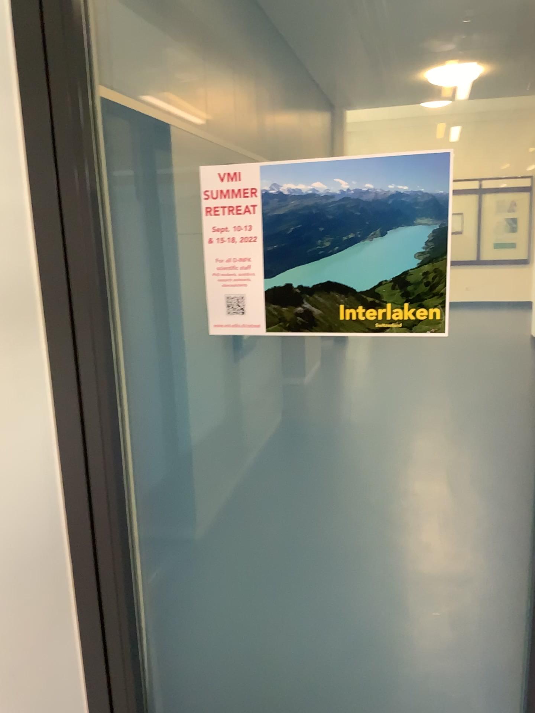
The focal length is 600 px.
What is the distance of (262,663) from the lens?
7.30 ft

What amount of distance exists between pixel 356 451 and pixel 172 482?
1.63 metres

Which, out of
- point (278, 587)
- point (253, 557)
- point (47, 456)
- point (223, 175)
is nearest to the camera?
point (223, 175)

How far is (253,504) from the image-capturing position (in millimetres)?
3537

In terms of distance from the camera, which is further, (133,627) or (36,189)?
(133,627)

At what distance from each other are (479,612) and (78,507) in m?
1.95

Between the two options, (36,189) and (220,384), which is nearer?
(36,189)

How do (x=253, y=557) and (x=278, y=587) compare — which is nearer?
(x=278, y=587)

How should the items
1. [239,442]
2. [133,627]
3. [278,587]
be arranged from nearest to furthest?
[133,627] < [278,587] < [239,442]

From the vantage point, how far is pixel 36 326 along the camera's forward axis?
1108 mm

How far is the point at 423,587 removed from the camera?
8.72 ft

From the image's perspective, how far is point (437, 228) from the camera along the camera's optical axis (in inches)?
37.6

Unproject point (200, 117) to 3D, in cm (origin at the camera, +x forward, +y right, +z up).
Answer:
(314, -35, 122)

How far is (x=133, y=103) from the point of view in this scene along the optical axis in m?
2.38

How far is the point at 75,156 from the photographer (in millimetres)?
1047

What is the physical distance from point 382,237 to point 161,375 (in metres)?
2.22

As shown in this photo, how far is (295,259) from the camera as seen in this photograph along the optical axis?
1.03 m

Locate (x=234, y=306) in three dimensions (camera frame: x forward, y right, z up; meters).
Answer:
(1.08, -0.06, 0.08)

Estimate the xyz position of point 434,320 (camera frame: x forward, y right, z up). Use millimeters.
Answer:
(984, 277, 47)

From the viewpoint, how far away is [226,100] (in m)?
3.55

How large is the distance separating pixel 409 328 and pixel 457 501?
110 inches

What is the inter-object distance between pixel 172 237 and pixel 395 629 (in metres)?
1.98

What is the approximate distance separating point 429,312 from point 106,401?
2.07 ft
